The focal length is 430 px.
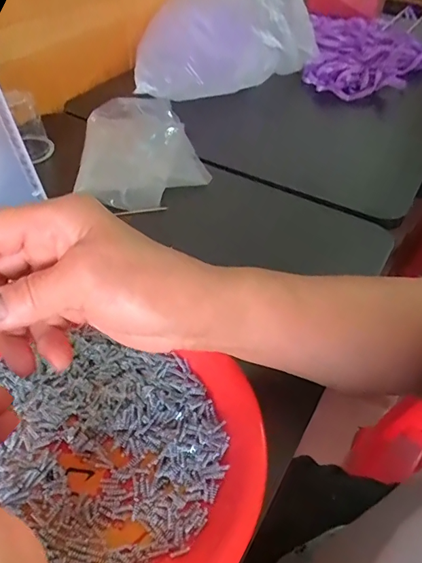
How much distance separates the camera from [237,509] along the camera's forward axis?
0.25 meters

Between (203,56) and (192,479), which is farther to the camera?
(203,56)

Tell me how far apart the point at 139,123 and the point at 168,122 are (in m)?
0.04

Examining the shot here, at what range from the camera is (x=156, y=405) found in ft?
0.98

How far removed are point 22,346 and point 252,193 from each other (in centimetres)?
34.7

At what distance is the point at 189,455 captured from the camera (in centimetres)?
27.6

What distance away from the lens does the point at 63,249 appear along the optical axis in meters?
0.21

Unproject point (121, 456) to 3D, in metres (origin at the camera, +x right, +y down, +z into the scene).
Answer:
(-0.058, 0.114, 0.276)

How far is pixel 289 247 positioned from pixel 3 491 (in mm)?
405

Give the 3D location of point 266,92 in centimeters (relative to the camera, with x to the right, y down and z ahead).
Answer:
(9.5, -32.6, 77.5)

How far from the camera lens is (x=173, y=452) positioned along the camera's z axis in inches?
10.91

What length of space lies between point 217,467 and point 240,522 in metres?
0.04

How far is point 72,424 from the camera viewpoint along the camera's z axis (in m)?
0.29

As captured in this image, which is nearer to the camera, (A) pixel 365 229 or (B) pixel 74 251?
(B) pixel 74 251

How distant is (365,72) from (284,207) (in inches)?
14.25

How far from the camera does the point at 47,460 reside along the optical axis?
0.886 feet

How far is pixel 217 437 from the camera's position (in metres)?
0.28

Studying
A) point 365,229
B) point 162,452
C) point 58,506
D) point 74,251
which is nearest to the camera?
point 74,251

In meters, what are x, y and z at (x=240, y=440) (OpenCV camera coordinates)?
(0.019, 0.104, 0.277)

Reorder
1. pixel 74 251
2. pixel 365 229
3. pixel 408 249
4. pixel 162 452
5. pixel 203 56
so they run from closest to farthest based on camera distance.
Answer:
1. pixel 74 251
2. pixel 162 452
3. pixel 365 229
4. pixel 203 56
5. pixel 408 249

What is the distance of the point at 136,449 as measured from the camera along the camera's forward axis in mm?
279

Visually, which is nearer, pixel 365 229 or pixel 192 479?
pixel 192 479

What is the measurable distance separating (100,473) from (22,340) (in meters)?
0.10
